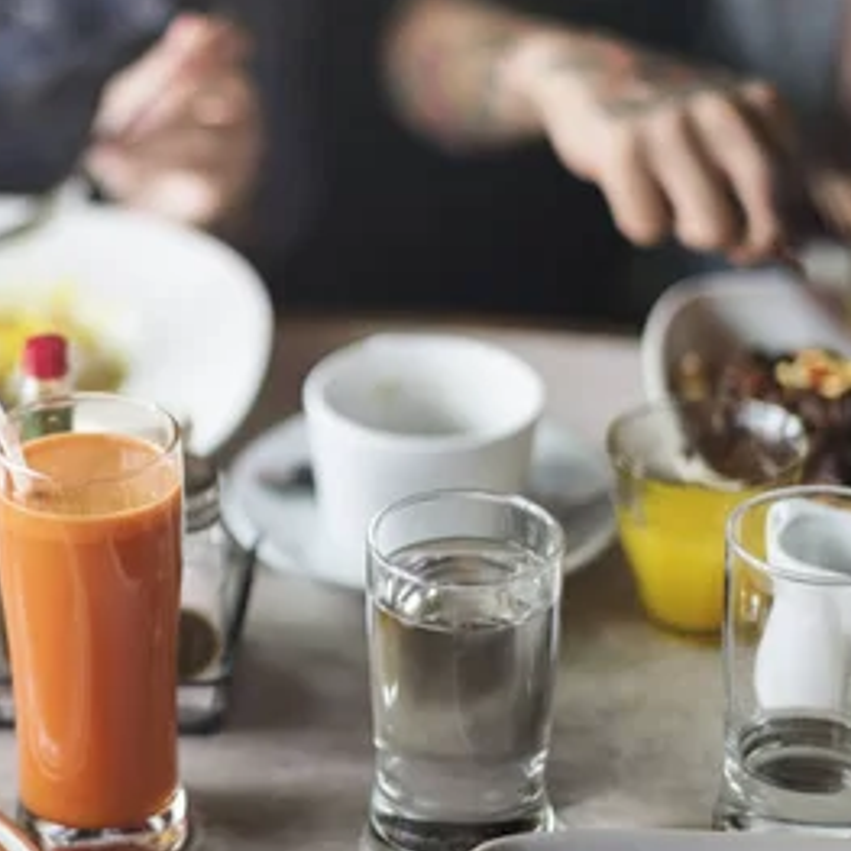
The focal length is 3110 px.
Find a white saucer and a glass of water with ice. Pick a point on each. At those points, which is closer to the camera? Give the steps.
White saucer: pixel (315, 561), depth ≈ 112.8 cm
Glass of water with ice: pixel (461, 674), depth ≈ 97.2 cm
Comparison: 97.2 < 112.8
Closer to the camera: glass of water with ice
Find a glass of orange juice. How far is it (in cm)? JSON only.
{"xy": [95, 629], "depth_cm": 97.5}
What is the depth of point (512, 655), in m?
0.97
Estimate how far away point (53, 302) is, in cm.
135.0
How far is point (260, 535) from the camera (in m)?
1.13
